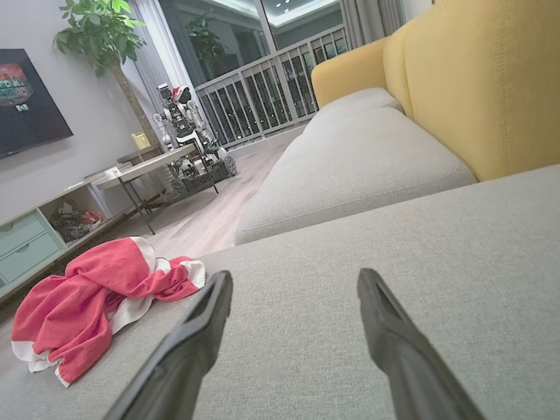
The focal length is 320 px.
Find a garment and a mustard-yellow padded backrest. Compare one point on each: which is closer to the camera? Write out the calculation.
Garment: at (80, 304), depth ≈ 40.8 cm
Mustard-yellow padded backrest: at (548, 79), depth ≈ 46.9 cm
Comparison: 40.8 < 46.9
Closer to the camera: garment
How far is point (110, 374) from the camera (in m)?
0.345
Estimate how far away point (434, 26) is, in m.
0.761
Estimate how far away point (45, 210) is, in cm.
233.9
